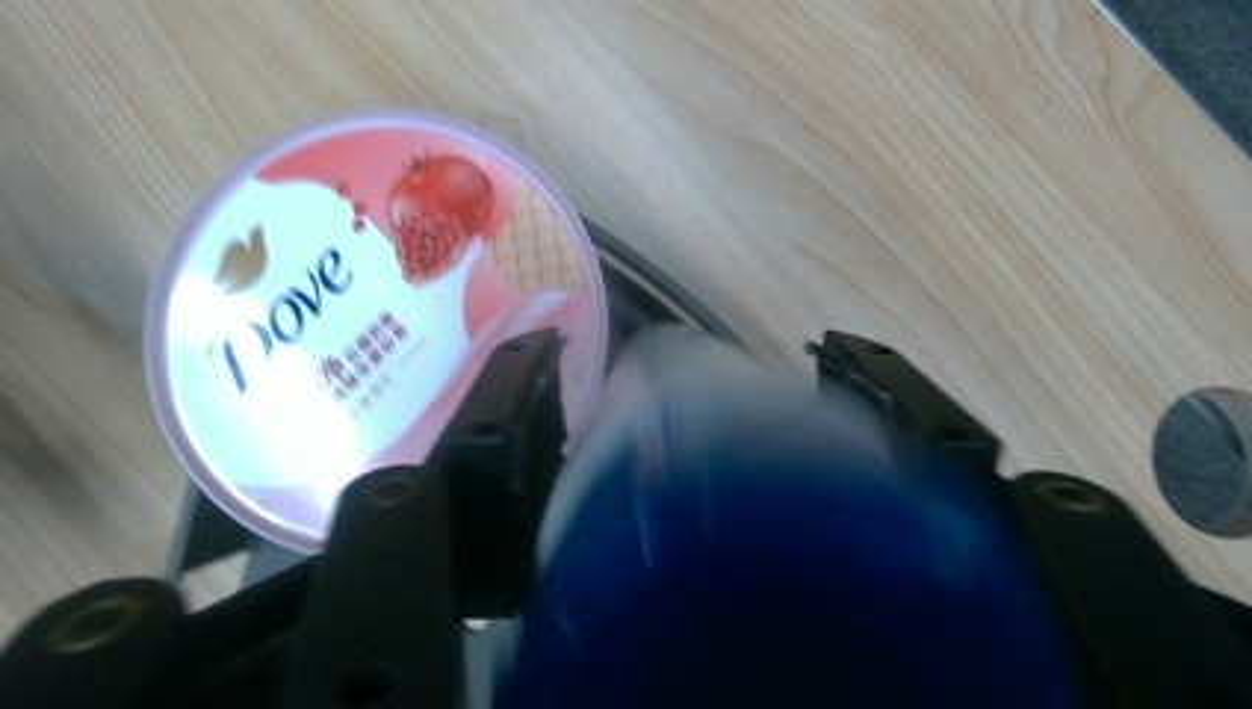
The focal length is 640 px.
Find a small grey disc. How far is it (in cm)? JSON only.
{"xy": [1203, 456], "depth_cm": 21.8}
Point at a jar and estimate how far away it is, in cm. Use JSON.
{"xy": [367, 317], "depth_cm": 13.4}
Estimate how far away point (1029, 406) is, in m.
0.212
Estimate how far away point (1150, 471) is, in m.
0.212
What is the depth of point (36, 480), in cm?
19.7
